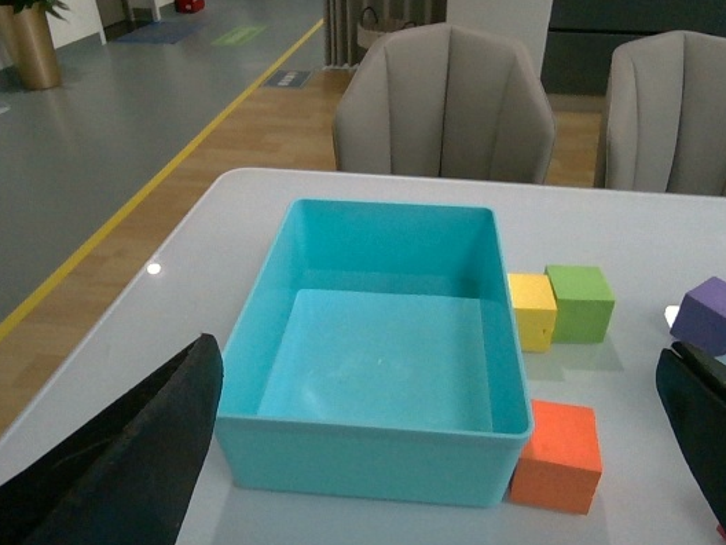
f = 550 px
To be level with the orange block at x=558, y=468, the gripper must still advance 19.1 cm.
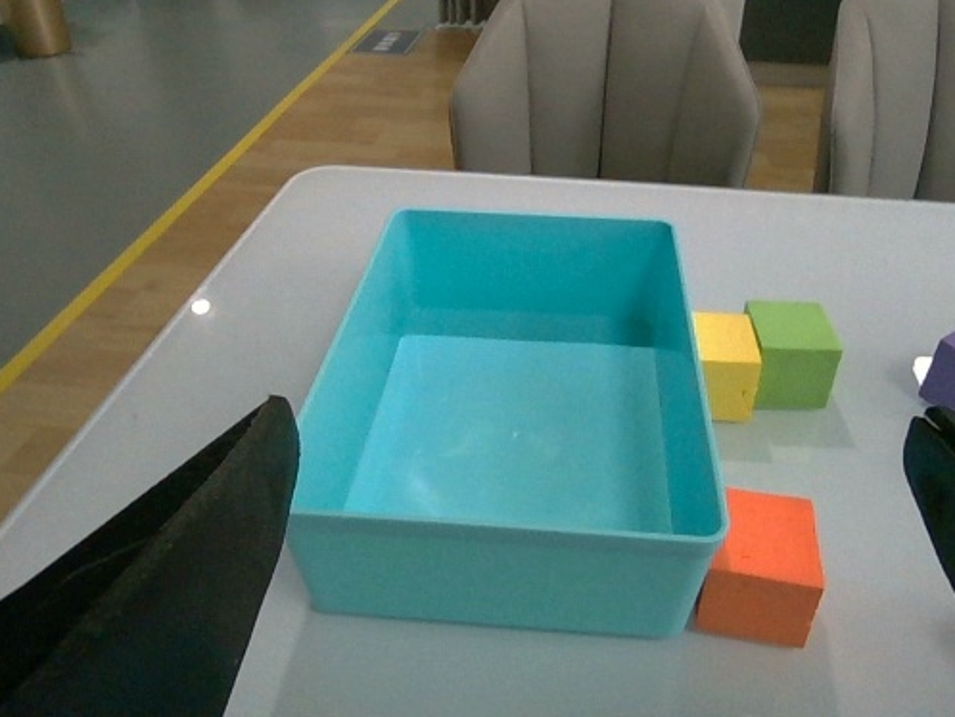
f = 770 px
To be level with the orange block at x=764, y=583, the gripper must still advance 19.2 cm.
